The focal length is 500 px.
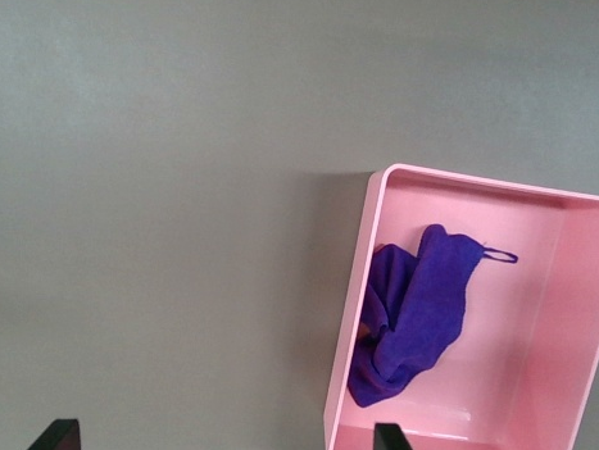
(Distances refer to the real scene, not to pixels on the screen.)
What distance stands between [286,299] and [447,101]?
0.273 m

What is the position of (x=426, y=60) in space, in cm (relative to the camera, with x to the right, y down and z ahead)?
(13.1, -17.0, 53.4)

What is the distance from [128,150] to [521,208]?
0.431 meters

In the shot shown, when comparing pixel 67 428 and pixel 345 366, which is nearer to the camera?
pixel 67 428

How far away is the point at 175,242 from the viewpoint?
53.9cm

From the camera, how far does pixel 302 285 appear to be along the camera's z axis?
558 mm

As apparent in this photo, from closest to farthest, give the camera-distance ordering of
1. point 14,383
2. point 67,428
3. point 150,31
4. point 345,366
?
point 67,428
point 345,366
point 150,31
point 14,383

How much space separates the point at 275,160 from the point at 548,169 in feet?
0.974

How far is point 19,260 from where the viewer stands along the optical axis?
1.739ft

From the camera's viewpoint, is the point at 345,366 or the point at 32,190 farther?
the point at 32,190

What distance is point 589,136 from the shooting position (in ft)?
1.828

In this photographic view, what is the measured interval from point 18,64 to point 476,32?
47.6 cm

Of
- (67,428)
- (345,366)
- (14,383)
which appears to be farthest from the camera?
(14,383)

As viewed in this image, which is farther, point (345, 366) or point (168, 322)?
point (168, 322)

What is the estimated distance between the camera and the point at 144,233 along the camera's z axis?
53.6 centimetres

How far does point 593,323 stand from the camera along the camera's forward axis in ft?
1.624

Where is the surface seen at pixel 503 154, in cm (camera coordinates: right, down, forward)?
(21.8, -7.5, 55.4)

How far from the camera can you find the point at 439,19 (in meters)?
0.529

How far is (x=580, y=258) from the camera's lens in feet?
1.744

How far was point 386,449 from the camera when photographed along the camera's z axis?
0.128m

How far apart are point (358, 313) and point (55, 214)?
13.41 inches

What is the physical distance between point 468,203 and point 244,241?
9.82 inches

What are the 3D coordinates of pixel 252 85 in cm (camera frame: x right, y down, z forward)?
(-5.0, -14.5, 52.4)
